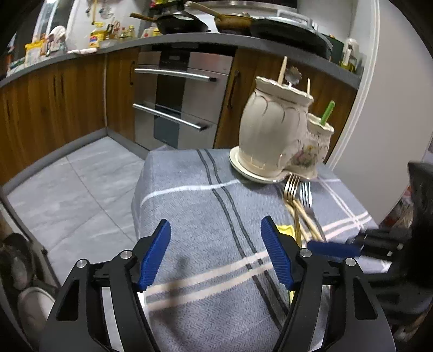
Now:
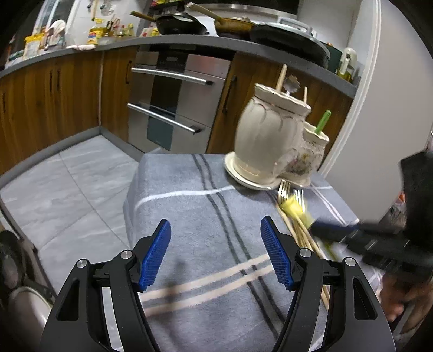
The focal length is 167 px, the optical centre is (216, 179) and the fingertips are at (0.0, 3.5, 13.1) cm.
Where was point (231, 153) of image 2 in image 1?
[236, 147]
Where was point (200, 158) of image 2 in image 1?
[205, 153]
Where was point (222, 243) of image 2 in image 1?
[227, 236]
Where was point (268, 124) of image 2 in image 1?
[271, 116]
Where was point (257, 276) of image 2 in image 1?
[262, 270]
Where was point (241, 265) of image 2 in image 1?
[246, 259]
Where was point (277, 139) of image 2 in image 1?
[280, 130]
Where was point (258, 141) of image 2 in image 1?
[261, 133]
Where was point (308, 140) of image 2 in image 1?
[313, 131]
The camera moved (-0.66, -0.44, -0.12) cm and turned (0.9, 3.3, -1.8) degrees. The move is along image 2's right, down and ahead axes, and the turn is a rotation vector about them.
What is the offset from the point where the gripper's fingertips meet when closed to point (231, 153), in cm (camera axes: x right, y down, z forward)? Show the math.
In image 1: (236, 147)
Lens distortion: small
With the camera's turn undone = (236, 147) rotated by (-0.9, -3.3, 1.8) degrees = (227, 150)
Shift in x = 227 - 231 = -4 px, too small to triangulate
Estimated depth ≈ 29.9 cm
Right of the camera ≈ 2.7 cm
Down from the camera ≈ -4.5 cm
From the fingertips = (right, down, depth) - fingertips = (2.7, -4.5, 29.9) - (0.0, 3.5, 13.1) = (2.7, -8.0, 16.8) cm
Between the fingers? no
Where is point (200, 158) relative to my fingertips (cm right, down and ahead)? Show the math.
In image 1: (205, 153)
Lens distortion: small
With the camera's turn undone = (205, 153) rotated by (-0.9, -3.3, 1.8) degrees = (196, 155)
Shift in x = 196 - 200 = -4 px, too small to triangulate
Estimated depth ≈ 29.0 cm
Right of the camera ≈ -2.9 cm
Down from the camera ≈ -3.5 cm
From the fingertips = (right, down, depth) - fingertips = (-2.9, -3.5, 29.0) - (0.0, 3.5, 13.1) = (-2.9, -7.0, 15.9) cm
Between the fingers? no
